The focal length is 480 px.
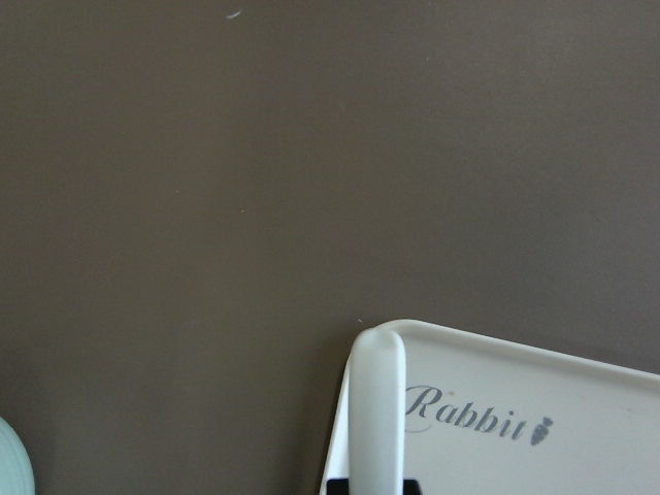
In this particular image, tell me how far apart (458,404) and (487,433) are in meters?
0.02

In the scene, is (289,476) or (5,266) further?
(5,266)

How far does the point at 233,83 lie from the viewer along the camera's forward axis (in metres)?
0.30

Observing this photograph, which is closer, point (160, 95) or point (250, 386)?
point (250, 386)

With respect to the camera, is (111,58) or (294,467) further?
(111,58)

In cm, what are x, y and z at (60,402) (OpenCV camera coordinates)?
(-16.9, 9.8, 29.7)

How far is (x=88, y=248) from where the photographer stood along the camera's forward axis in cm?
30.2

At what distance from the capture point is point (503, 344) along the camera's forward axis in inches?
10.28

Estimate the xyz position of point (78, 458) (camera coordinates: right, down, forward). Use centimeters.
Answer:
(-15.5, 13.1, 29.2)

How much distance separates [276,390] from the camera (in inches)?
11.13

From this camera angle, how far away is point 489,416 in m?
0.27

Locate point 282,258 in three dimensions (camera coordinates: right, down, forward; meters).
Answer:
(-0.030, 0.007, 0.288)

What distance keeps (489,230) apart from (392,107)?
3.67 inches

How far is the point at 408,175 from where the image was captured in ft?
0.93

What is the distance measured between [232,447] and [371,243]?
14.6cm

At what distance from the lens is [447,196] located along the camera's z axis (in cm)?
28.0

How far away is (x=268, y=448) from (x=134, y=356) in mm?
99

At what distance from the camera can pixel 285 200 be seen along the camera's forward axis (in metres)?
0.29

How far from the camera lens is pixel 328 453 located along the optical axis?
265 millimetres

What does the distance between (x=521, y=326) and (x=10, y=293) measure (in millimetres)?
316

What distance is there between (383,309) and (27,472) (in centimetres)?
21.9
